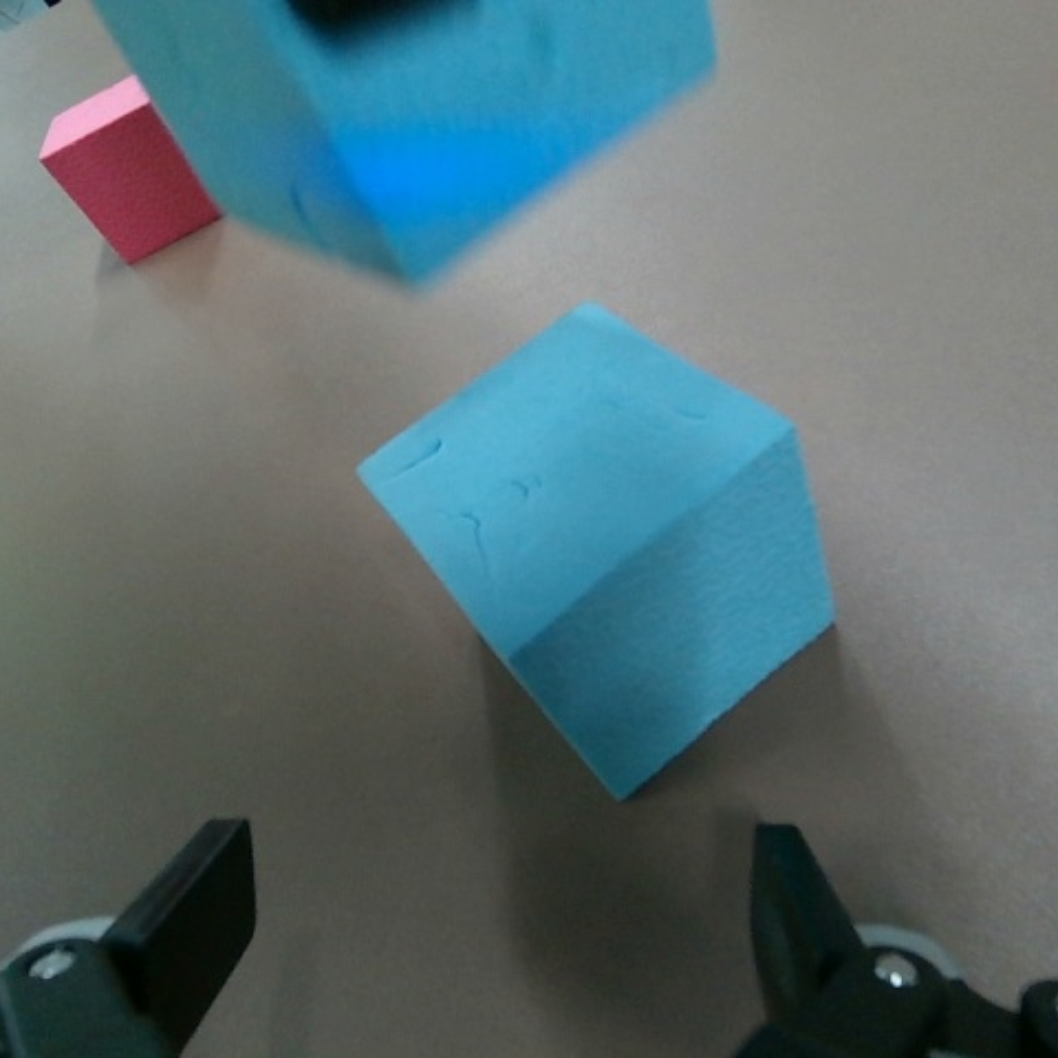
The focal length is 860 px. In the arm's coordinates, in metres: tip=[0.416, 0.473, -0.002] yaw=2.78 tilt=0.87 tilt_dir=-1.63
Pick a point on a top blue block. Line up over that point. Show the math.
Top blue block: pixel (378, 142)
Going straight down, the gripper lands at: (528, 857)
Gap right in the picture ~ 0.032 m (measured in the arm's xy plane; from this camera angle, the point appears left of the landing spot)
Gap up in the picture ~ 0.032 m
Picture right, in the arm's axes = (cos(yaw), sin(yaw)) = (cos(2.78), sin(2.78)) = (-0.935, 0.354)
Picture up, in the arm's axes = (-sin(yaw), cos(yaw)) = (-0.354, -0.935)
Move = gap right * picture right + gap up * picture up = 0.032 * (-0.935, 0.354) + 0.032 * (-0.354, -0.935) = (-0.041, -0.019) m
Target = tip + move = (0.416, 0.473) + (-0.041, -0.019) = (0.375, 0.454) m
Distance to move = sqrt((-0.041)**2 + (-0.019)**2) = 0.045 m
Already lined up (within 0.02 m)? 0.045 >= 0.02, so no
